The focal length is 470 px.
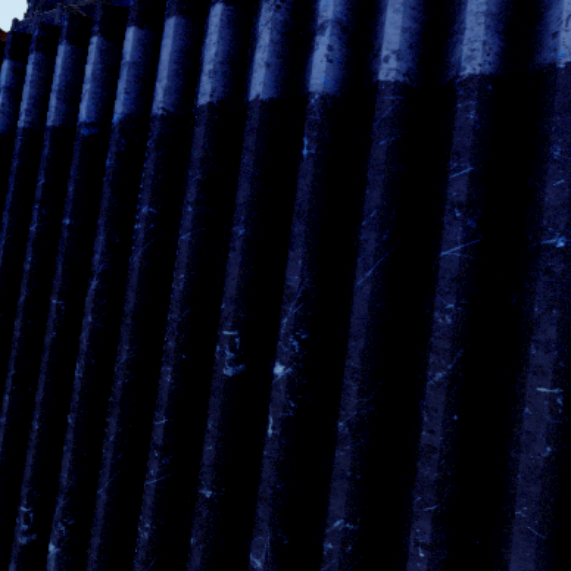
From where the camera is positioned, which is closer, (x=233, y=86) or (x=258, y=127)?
(x=258, y=127)

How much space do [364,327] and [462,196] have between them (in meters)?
0.99

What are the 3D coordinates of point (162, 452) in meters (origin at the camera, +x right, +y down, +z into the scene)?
(-1.00, 1.33, 3.72)

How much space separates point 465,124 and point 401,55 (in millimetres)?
681

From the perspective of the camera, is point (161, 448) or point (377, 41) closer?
point (377, 41)

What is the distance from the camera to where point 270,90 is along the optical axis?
3.64 metres

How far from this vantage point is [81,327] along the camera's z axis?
4191 mm

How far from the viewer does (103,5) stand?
449 centimetres

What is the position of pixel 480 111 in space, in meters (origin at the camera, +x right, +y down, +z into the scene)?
(1.16, -1.07, 3.01)

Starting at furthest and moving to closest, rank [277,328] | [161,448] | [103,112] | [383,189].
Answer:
[103,112] > [161,448] > [277,328] > [383,189]

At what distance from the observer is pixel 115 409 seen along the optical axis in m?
3.94

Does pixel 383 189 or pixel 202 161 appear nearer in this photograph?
pixel 383 189

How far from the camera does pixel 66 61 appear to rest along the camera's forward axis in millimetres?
4685

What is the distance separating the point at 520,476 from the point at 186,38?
412 cm

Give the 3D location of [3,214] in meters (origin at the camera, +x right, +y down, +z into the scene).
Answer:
(-3.14, -0.79, 4.85)

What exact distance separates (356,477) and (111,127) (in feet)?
12.5

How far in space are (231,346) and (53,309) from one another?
204 cm

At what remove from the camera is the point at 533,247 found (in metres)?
2.84

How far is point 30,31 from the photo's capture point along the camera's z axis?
246 inches

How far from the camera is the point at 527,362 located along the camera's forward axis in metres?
2.78

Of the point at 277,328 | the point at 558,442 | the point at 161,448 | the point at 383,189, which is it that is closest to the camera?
the point at 558,442

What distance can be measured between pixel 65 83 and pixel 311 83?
288 cm

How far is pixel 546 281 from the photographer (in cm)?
277
